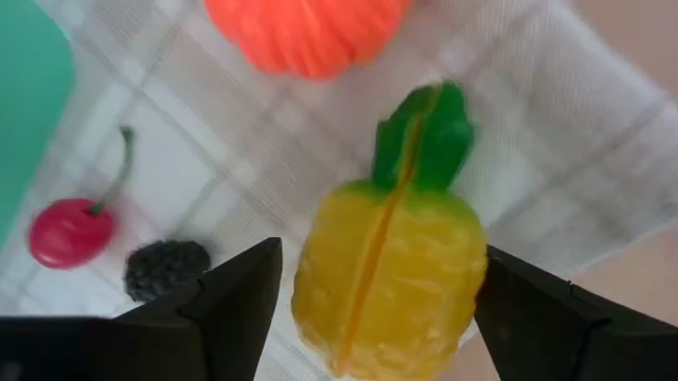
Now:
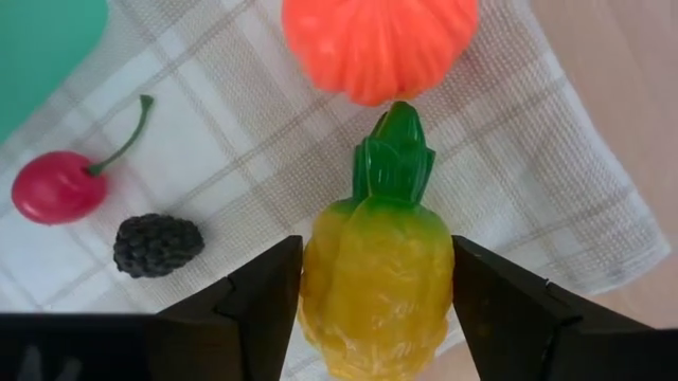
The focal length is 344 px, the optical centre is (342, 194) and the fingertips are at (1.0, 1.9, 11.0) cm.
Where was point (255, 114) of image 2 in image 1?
[226, 119]
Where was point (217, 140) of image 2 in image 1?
[198, 154]
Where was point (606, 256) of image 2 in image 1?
[649, 191]
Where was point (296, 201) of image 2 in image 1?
[285, 199]
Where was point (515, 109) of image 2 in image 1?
[496, 42]
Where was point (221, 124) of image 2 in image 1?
[198, 137]
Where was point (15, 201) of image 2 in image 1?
[33, 254]
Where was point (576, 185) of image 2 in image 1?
[591, 113]
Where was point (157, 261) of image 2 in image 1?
[164, 287]
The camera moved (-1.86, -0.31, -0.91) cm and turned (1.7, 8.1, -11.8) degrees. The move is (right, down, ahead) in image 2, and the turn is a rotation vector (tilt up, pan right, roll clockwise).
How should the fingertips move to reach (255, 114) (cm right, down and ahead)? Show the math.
Match in image 1: (226, 119)
Lens distortion: small
Without the rotation = (226, 119) rotated by (-1.7, -8.1, 11.8) degrees = (188, 97)
Shift in x = 188 - 255 = -67 px
Pixels from centre = 188 - 342 = -154 px
Depth = (focal length · move right - pixels from centre · move ahead) / shift = (344 · (-1.86) - (-154) · (-0.91)) / (-67) = (-639.84 - 140.14) / (-67) = -779.98 / (-67) = 11.6 cm
Right of the camera = (x - centre x) · depth / focal length = (255 - 342) · 11.6 / 344 = -2.9 cm
Down from the camera = (y - centre y) · depth / focal length = (114 - 194) · 11.6 / 344 = -2.7 cm
Offset = (right, down, depth) - fingertips = (-2.9, -2.7, 11.6) - (1.0, 1.9, 11.0) = (-3.9, -4.6, 0.6) cm
Between the fingers? no
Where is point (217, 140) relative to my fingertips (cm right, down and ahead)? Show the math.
Match in image 1: (198, 154)
Lens distortion: small
Without the rotation = (198, 154) rotated by (-1.7, -8.1, 11.8) degrees = (149, 126)
Shift in x = 149 - 217 = -68 px
Pixels from centre = 149 - 342 = -193 px
Depth = (focal length · move right - pixels from centre · move ahead) / shift = (344 · (-1.86) - (-193) · (-0.91)) / (-68) = (-639.84 - 175.63) / (-68) = -815.47 / (-68) = 12.0 cm
Right of the camera = (x - centre x) · depth / focal length = (217 - 342) · 12.0 / 344 = -4.4 cm
Down from the camera = (y - centre y) · depth / focal length = (140 - 194) · 12.0 / 344 = -1.9 cm
Offset = (right, down, depth) - fingertips = (-4.4, -1.9, 12.0) - (1.0, 1.9, 11.0) = (-5.4, -3.8, 1.0) cm
Between the fingers? no
